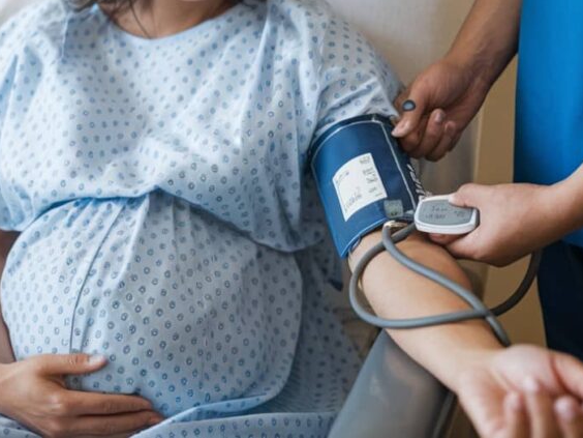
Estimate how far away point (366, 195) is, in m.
1.37
